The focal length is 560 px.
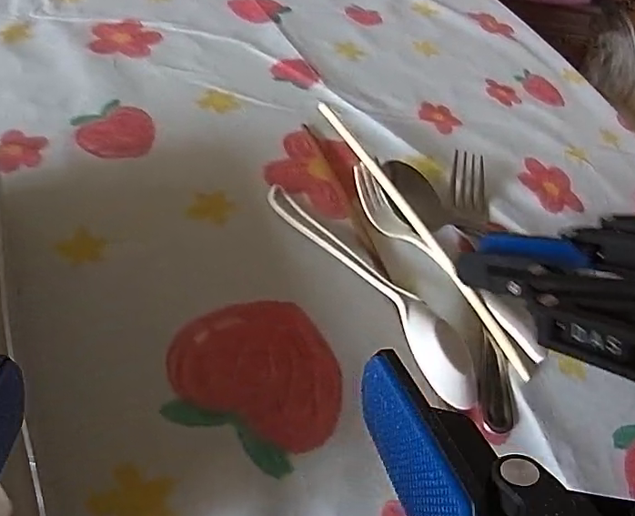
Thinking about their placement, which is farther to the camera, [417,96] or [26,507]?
[417,96]

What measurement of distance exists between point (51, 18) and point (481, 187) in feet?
1.130

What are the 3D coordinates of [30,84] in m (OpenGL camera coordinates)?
(-0.186, 0.115, -0.321)

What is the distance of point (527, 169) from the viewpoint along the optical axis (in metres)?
0.396

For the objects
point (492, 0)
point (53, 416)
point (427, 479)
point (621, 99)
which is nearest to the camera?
point (427, 479)

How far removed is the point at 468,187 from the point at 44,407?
0.282m

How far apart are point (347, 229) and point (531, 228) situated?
13.4 cm

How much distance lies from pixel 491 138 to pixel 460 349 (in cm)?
20.5

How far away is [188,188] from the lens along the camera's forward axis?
300 millimetres

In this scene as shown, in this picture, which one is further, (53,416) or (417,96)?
(417,96)

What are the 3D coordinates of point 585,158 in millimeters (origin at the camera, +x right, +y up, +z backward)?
(231, 77, -432)

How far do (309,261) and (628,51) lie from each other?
5.865ft

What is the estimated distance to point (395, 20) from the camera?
1.602 feet

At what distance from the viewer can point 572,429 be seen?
0.889 ft

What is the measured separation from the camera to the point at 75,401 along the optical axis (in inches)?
8.39

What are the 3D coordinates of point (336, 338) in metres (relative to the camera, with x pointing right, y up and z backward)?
(0.010, -0.039, -0.268)

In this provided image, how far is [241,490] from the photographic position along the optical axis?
0.213 m

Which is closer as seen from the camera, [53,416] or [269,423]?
[53,416]

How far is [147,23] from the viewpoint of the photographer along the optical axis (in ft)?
1.291

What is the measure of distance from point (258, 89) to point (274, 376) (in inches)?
8.26

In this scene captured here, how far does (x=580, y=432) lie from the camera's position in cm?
27.1

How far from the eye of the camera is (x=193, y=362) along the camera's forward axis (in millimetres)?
241

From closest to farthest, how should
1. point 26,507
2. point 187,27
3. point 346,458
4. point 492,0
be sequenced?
1. point 26,507
2. point 346,458
3. point 187,27
4. point 492,0
